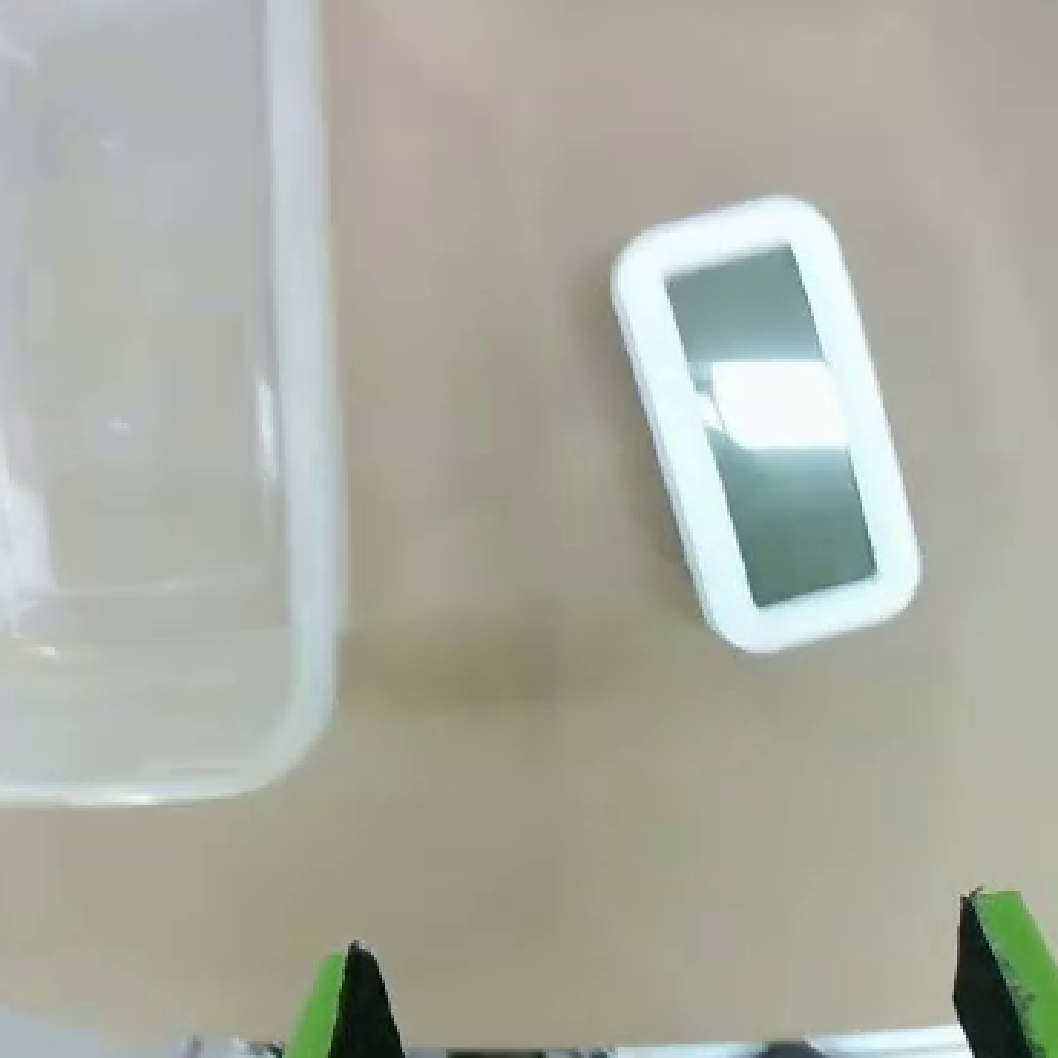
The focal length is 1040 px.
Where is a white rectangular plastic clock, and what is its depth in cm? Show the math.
Location: (737, 300)
Endpoints: (711, 215), (829, 635)
Size in the image = √((829 - 711)² + (635 - 215)²) = 436 px
True size ≈ 13.5 cm
Depth = focal length × true size / size in the image = 1040 × 13.5 / 436 = 32.2 cm
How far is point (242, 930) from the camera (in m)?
0.41
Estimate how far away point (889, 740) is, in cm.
38.0
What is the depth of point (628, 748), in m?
0.38
